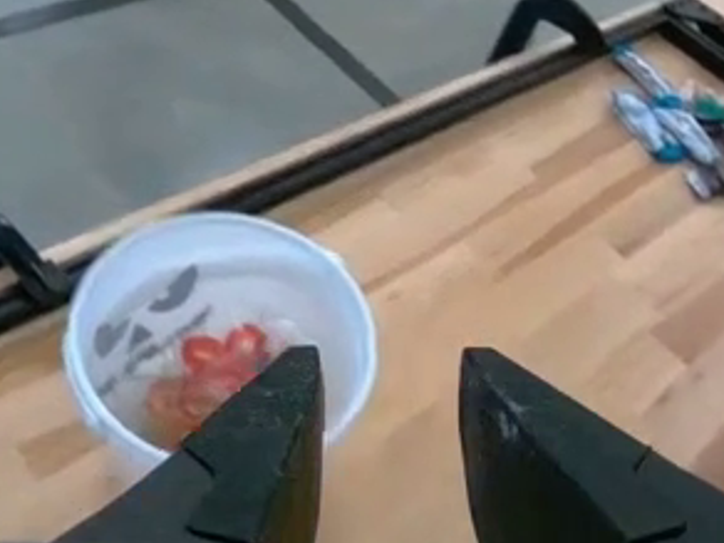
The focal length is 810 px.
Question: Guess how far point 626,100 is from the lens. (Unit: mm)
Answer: 791 mm

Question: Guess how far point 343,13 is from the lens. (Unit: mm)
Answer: 2338 mm

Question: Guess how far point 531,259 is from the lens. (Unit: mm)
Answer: 635 mm

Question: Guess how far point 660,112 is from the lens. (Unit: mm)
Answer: 787 mm

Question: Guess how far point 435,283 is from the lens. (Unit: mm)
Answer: 592 mm

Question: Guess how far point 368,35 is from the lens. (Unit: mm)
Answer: 2307 mm

